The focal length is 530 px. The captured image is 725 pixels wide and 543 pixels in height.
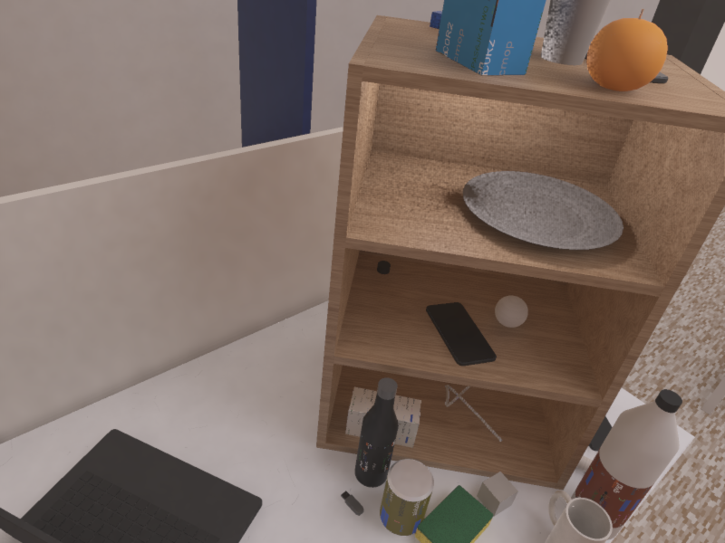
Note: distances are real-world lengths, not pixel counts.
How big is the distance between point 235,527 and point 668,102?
84.2 centimetres

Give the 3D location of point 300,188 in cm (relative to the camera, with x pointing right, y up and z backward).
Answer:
(-12.9, 17.2, -110.1)

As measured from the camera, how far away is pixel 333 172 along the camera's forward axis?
3.737 feet

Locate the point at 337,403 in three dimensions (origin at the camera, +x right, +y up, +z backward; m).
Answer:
(-0.050, -0.263, -1.057)

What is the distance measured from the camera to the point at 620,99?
1.921 ft

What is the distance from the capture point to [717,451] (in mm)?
2224

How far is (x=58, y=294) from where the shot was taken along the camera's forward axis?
2.851ft

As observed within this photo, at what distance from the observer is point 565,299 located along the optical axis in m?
1.04

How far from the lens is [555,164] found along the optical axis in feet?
3.07

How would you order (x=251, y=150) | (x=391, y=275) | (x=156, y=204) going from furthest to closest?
(x=391, y=275) → (x=251, y=150) → (x=156, y=204)

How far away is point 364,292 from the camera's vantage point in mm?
990

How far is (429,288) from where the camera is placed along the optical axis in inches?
40.24

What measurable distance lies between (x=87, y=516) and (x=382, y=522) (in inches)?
18.37

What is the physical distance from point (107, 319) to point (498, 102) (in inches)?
30.78

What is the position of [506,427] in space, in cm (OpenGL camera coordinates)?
(28.4, -30.9, -105.1)

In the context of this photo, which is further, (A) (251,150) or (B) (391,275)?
(B) (391,275)

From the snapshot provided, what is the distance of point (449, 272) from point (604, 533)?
51.4cm

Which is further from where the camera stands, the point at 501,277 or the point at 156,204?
the point at 501,277

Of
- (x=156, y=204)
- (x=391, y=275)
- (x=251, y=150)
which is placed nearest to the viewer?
(x=156, y=204)

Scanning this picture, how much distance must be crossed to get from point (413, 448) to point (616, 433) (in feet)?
1.16

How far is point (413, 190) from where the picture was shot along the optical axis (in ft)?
2.80

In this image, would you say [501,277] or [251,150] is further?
[501,277]

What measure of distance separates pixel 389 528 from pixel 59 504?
526 mm
